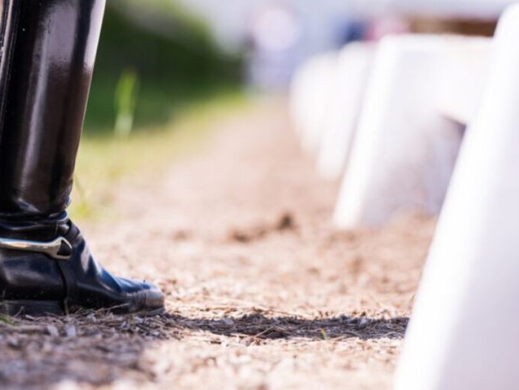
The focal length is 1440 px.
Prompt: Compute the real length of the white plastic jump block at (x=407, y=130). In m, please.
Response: 0.394 m

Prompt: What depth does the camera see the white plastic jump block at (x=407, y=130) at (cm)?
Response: 279.5 cm

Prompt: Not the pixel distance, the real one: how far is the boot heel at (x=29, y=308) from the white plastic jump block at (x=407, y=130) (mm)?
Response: 1204 mm

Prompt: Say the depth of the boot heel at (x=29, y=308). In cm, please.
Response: 182.7 cm

